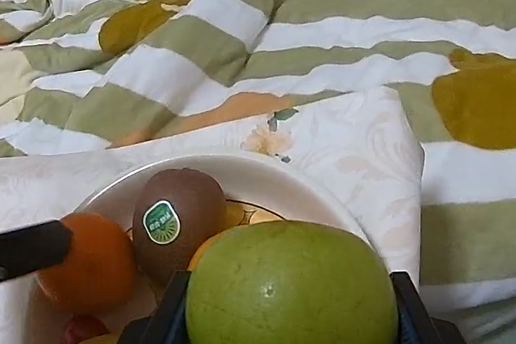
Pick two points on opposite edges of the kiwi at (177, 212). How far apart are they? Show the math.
Real size ≈ 5.7 cm
Opposite edges: (135, 255), (212, 178)
Size in the image = √((212 - 135)² + (255 - 178)²) = 109 px
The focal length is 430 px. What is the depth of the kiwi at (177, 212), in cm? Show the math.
Distance from the camera = focal length × real size / size in the image = 430 × 5.7 / 109 = 22.5 cm
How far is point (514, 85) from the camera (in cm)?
37.8
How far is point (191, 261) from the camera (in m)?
0.198
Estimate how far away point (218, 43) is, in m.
0.574
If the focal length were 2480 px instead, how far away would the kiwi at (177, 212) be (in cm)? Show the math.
Distance from the camera = focal length × real size / size in the image = 2480 × 5.7 / 109 = 129.7 cm
